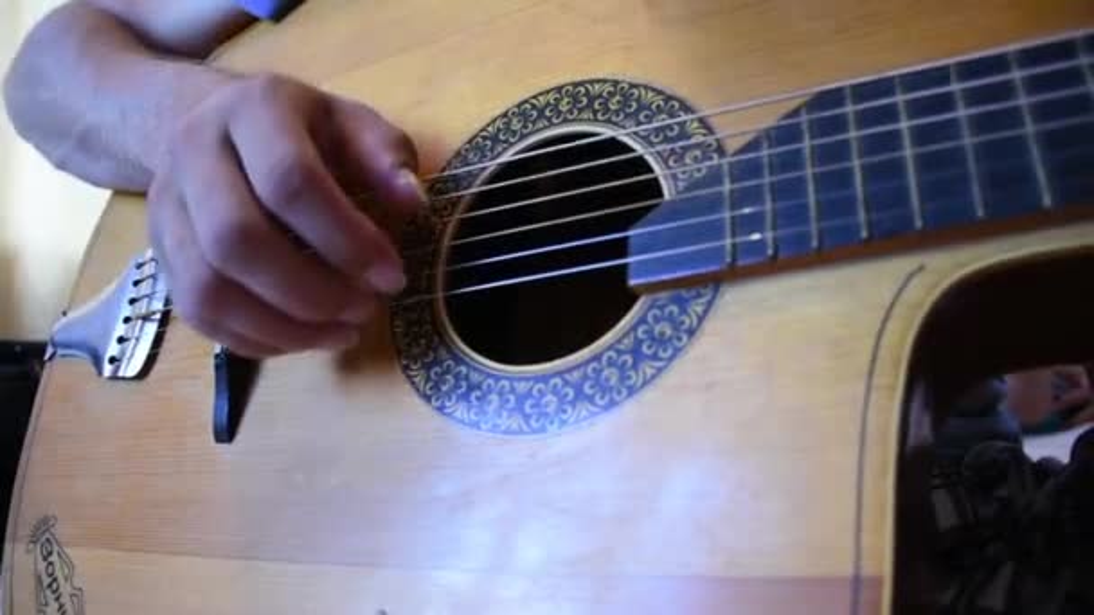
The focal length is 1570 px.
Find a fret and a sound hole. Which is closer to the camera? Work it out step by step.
Fret: pixel (992, 148), depth ~ 46.9 cm
Sound hole: pixel (547, 250), depth ~ 58.6 cm
Comparison: 46.9 < 58.6
Answer: fret
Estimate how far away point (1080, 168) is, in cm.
45.2
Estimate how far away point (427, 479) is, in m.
0.560
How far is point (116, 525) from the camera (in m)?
0.672
